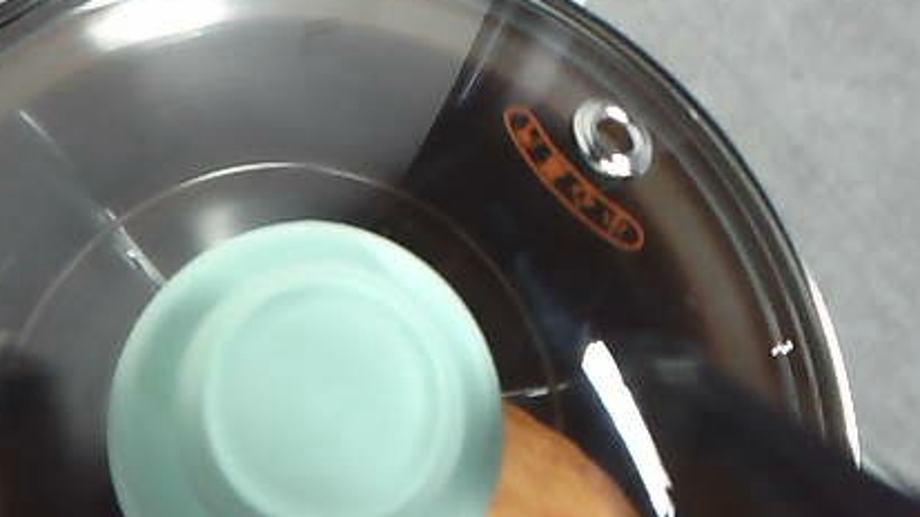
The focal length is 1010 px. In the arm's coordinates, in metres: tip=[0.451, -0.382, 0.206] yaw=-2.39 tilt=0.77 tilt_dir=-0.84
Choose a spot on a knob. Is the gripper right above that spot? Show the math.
Knob: pixel (306, 424)
Spot straight below the gripper: (330, 371)
Offset right in the image ~ -0.003 m
Offset up in the image ~ -0.009 m
Image right, in the arm's axes = (cos(yaw), sin(yaw)) = (cos(-2.39), sin(-2.39)) = (-0.731, -0.683)
Image up, in the arm's axes = (-sin(yaw), cos(yaw)) = (0.683, -0.731)
Move = offset right * image right + offset up * image up = -0.003 * (-0.731, -0.683) + (-0.009) * (0.683, -0.731) = (-0.004, 0.009) m
New position = tip + move = (0.451, -0.382) + (-0.004, 0.009) = (0.447, -0.373) m
Distance to move = sqrt((-0.004)**2 + 0.009**2) = 0.010 m
Lined up (within 0.02 m)? 0.010 < 0.02, so yes
